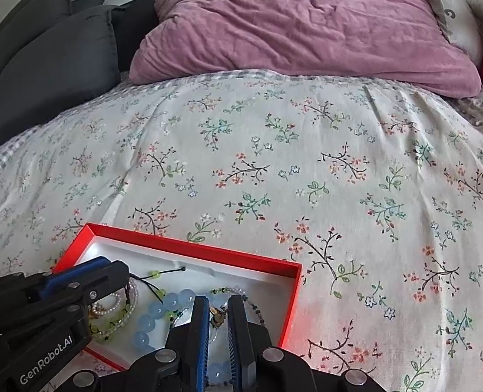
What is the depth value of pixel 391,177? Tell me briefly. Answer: Approximately 257 millimetres.
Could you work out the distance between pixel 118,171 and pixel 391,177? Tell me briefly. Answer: About 339 millimetres.
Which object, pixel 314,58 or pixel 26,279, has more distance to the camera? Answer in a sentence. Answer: It would be pixel 314,58.
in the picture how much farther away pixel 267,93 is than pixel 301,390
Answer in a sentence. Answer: I'd say 320 millimetres.
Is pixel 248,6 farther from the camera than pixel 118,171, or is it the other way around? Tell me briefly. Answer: Probably pixel 248,6.
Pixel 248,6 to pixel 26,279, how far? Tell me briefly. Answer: Approximately 627 millimetres.
